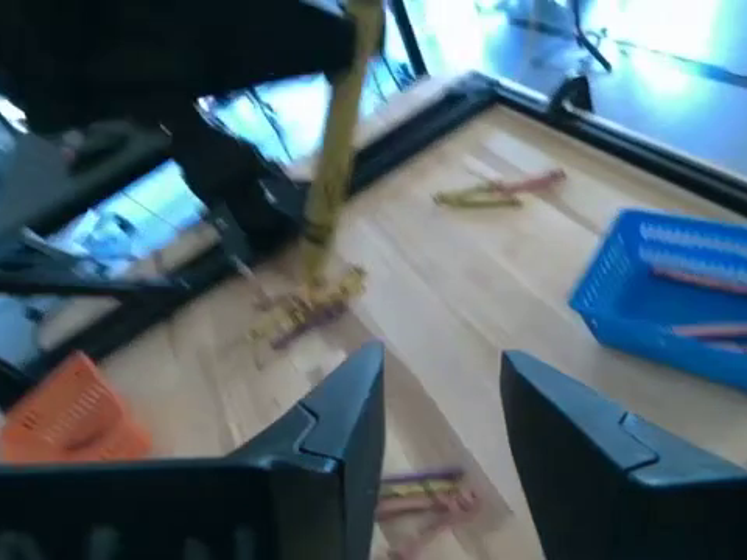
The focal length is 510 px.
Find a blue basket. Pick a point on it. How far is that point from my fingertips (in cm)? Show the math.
Where the fingertips would meet: pixel (456, 366), depth ≈ 10.9 cm
Blue basket: pixel (632, 304), depth ≈ 42.7 cm
Forward = object depth - fingertip depth = 42.7 - 10.9 = 31.8 cm
Right of the fingertips ≈ 18.0 cm
Down from the fingertips ≈ 0.2 cm
Straight-line distance = sqrt(forward^2 + right^2 + down^2) = sqrt(31.8^2 + 18.0^2 + 0.2^2) = 36.5 cm
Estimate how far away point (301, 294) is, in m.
0.583
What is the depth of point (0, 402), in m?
0.599
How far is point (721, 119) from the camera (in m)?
1.805
